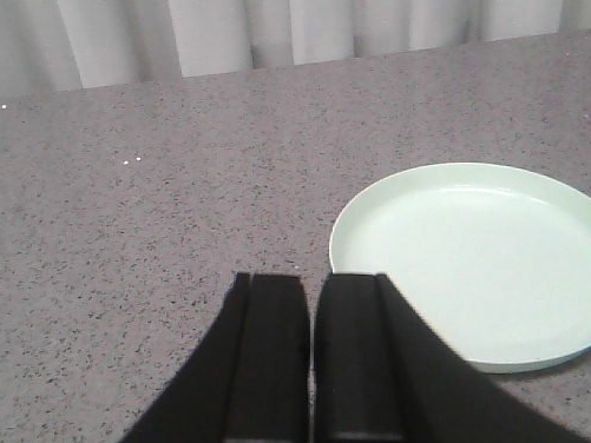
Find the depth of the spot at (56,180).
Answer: Around 518mm.
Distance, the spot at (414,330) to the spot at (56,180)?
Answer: Around 487mm, point to point.
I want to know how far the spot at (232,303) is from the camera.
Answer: 103mm or so.
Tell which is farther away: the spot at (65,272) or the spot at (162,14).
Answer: The spot at (162,14) is farther.
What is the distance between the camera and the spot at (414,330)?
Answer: The depth is 92mm.
